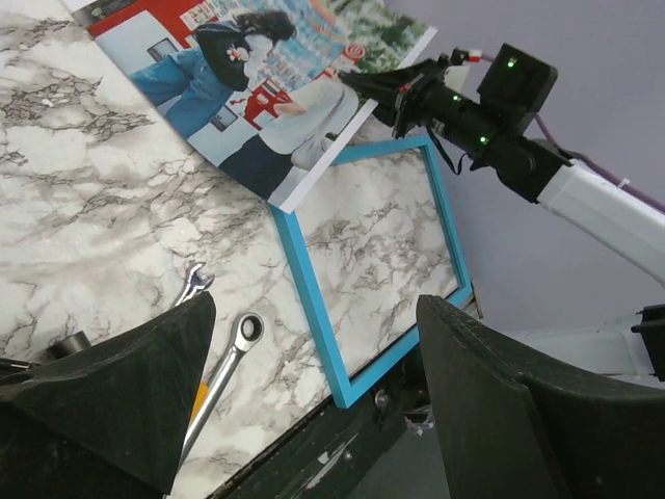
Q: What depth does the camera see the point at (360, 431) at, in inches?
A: 22.5
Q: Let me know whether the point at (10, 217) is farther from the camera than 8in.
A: Yes.
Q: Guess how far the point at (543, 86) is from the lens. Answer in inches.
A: 16.9
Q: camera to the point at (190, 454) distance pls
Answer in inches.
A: 15.7
